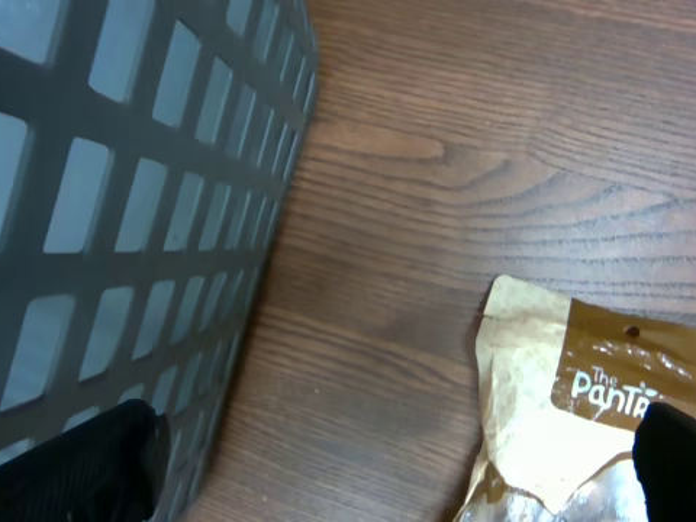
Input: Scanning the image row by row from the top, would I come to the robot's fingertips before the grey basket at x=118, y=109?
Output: No.
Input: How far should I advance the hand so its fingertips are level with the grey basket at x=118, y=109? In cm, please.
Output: 4.6 cm.
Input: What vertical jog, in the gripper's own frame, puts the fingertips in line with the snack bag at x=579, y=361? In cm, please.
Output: 7.9 cm down.
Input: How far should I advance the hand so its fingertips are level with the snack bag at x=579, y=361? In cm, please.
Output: 12.3 cm.
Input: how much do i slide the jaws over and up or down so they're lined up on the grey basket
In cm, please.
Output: 6.4 cm left / 5.6 cm up.
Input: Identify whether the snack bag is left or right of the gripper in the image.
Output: Right.
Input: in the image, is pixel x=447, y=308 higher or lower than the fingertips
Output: Higher.
